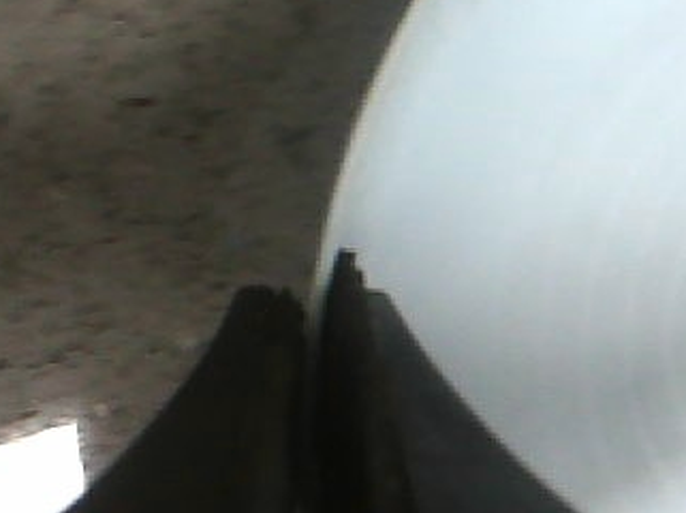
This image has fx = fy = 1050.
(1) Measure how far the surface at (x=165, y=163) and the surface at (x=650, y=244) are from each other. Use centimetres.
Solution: 9.1 cm or so.
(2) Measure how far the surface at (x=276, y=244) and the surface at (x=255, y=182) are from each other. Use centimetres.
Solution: 1.3 cm or so.
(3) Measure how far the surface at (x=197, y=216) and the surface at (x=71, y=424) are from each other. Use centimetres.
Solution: 4.5 cm or so.
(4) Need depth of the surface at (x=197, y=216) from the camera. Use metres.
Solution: Around 0.204 m.
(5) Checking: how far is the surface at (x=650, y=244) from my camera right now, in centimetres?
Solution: Maybe 16.8 cm.
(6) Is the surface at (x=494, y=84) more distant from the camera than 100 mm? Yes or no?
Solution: yes
